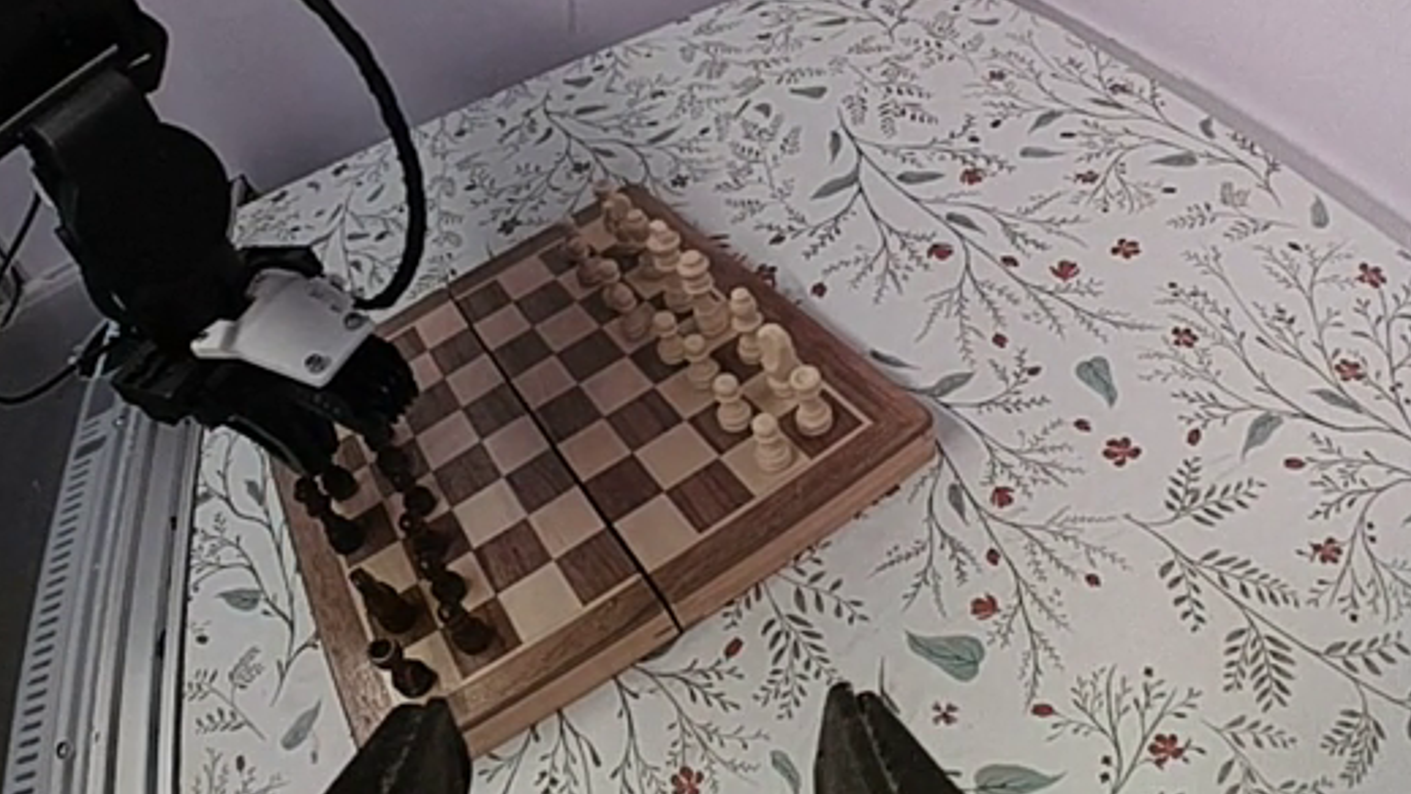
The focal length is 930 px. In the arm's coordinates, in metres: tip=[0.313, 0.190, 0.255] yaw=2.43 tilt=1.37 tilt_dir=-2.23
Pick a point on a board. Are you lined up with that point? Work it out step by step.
Board: at (613, 518)
Going straight down, the gripper lands: below the image
Gap right in the image ≈ -0.067 m
Gap up in the image ≈ 0.211 m
Image right, in the arm's axes = (cos(yaw), sin(yaw)) = (cos(2.43), sin(2.43)) = (-0.757, 0.653)
Image up, in the arm's axes = (-sin(yaw), cos(yaw)) = (-0.653, -0.757)
Move = gap right × image right + gap up × image up = -0.067 × (-0.757, 0.653) + 0.211 × (-0.653, -0.757) = (-0.087, -0.203) m
Target = tip + move = (0.313, 0.190) + (-0.087, -0.203) = (0.226, -0.013) m
Length of the move = √((-0.087)² + (-0.203)²) = 0.221 m
Lined up (within 0.02 m)? 0.221 ≥ 0.02, so no
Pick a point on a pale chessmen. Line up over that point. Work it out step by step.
Pale chessmen: at (814, 414)
Going straight down, the gripper lands: below the image
Gap right in the image ≈ 0.030 m
Gap up in the image ≈ 0.241 m
Image right, in the arm's axes = (cos(yaw), sin(yaw)) = (cos(2.43), sin(2.43)) = (-0.757, 0.653)
Image up, in the arm's axes = (-sin(yaw), cos(yaw)) = (-0.653, -0.757)
Move = gap right × image right + gap up × image up = 0.030 × (-0.757, 0.653) + 0.241 × (-0.653, -0.757) = (-0.180, -0.163) m
Target = tip + move = (0.313, 0.190) + (-0.180, -0.163) = (0.133, 0.027) m
Length of the move = √((-0.180)² + (-0.163)²) = 0.243 m
Lined up to begin with (within 0.02 m)? 0.243 ≥ 0.02, so no
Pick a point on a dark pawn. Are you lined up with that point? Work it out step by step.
Dark pawn: at (390, 610)
Going straight down, the gripper lands: below the image
Gap right in the image ≈ -0.167 m
Gap up in the image ≈ 0.173 m
Image right, in the arm's axes = (cos(yaw), sin(yaw)) = (cos(2.43), sin(2.43)) = (-0.757, 0.653)
Image up, in the arm's axes = (-sin(yaw), cos(yaw)) = (-0.653, -0.757)
Move = gap right × image right + gap up × image up = -0.167 × (-0.757, 0.653) + 0.173 × (-0.653, -0.757) = (0.013, -0.240) m
Target = tip + move = (0.313, 0.190) + (0.013, -0.240) = (0.326, -0.050) m
Length of the move = √(0.013² + (-0.240)²) = 0.240 m
Lined up (within 0.02 m)? 0.240 ≥ 0.02, so no
